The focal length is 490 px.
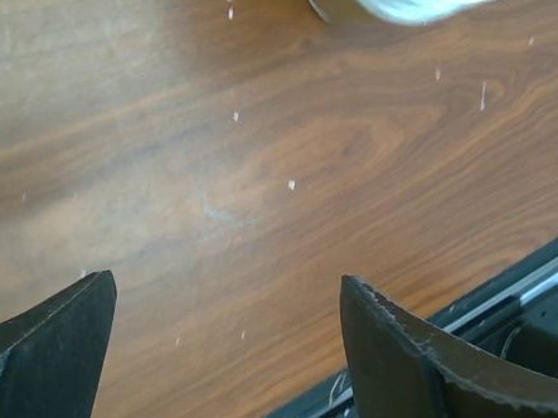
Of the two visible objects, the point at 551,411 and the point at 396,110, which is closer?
the point at 551,411

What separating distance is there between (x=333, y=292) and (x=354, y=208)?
68 millimetres

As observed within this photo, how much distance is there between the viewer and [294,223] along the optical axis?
0.357 m

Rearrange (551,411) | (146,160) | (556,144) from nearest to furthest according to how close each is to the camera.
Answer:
(551,411) → (146,160) → (556,144)

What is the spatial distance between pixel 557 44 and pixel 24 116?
0.486 metres

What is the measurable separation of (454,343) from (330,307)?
0.974 feet

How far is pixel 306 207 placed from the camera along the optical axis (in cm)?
36.1

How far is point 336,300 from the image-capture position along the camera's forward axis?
389 mm

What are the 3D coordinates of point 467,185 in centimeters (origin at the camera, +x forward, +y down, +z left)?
(45.1, -2.1, -17.0)

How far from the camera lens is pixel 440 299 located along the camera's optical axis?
0.454m

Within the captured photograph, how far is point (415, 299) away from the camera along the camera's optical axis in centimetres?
43.7

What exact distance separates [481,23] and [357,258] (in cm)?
23.2

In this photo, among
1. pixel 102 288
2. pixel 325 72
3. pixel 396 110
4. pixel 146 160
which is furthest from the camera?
pixel 396 110

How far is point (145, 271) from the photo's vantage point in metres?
0.303

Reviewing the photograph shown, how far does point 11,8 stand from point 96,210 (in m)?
0.116

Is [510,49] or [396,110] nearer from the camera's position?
[396,110]

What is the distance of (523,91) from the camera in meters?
0.473

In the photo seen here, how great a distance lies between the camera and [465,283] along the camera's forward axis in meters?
0.471

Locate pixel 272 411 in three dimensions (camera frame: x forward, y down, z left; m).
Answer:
(0.373, 0.153, 0.005)

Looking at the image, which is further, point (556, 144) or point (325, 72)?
point (556, 144)

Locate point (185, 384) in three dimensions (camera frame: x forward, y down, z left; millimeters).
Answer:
(330, 119, 63)

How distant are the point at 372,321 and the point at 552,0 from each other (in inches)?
19.31

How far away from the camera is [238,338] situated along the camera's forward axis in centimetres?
34.7
